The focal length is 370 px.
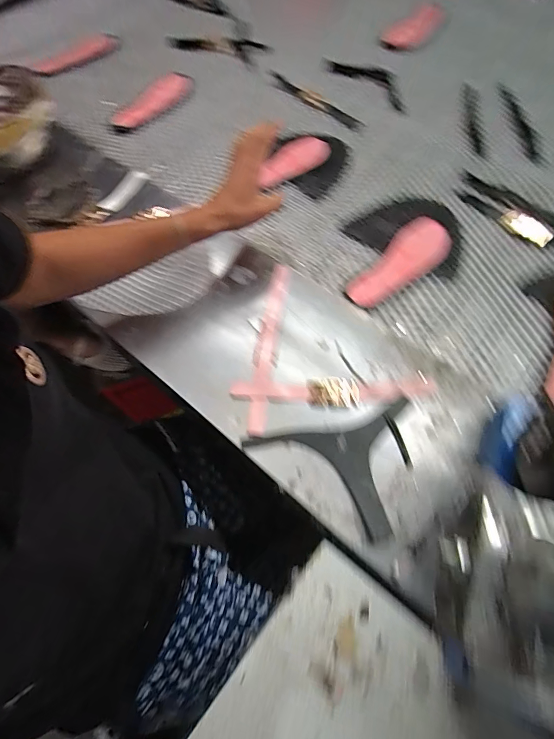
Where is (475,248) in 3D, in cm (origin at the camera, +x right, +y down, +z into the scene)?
(31.8, -19.4, 58.7)

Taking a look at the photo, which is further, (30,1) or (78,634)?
(30,1)

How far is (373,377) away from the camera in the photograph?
0.468m

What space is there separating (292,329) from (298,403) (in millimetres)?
108

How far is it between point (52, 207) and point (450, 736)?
0.838 meters

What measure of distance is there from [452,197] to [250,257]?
0.381 m

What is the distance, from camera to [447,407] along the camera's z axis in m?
0.448

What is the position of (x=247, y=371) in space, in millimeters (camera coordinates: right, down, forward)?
(-39, 2, 484)

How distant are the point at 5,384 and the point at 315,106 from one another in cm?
82.4

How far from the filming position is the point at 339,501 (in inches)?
15.85

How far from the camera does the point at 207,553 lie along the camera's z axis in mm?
480

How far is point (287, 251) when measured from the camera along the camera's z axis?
0.592m

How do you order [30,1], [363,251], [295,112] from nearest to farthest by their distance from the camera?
[363,251] → [295,112] → [30,1]

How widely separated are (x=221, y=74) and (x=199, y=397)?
30.57 inches

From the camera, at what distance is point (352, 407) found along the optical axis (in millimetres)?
449

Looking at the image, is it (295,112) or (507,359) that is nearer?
(507,359)

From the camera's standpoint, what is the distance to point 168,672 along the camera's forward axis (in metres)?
0.406

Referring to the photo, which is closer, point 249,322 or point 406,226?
point 249,322

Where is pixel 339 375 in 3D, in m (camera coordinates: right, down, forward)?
(0.079, 0.008, 0.467)

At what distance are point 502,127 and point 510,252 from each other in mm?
362

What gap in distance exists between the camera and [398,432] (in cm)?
43.5

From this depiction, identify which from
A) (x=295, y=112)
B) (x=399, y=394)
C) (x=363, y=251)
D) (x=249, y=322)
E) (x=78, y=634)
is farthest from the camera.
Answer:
(x=295, y=112)

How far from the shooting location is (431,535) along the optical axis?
385 millimetres
